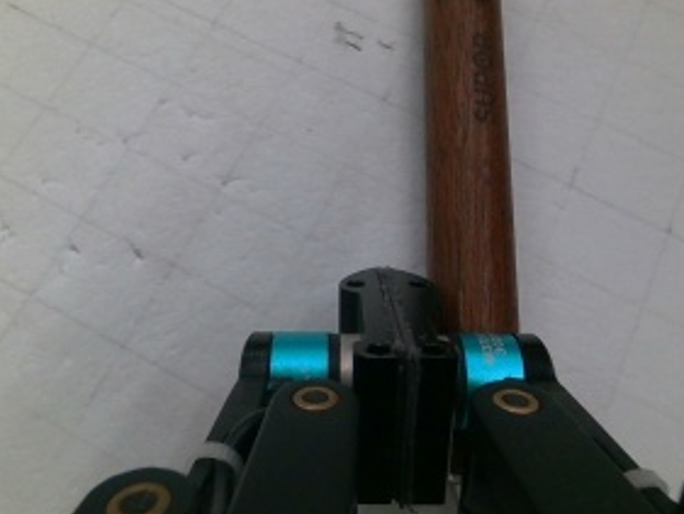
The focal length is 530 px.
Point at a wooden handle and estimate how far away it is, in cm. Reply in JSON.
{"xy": [473, 271], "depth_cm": 9.4}
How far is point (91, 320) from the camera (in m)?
0.112
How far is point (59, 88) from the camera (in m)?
0.126
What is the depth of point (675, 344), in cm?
11.4
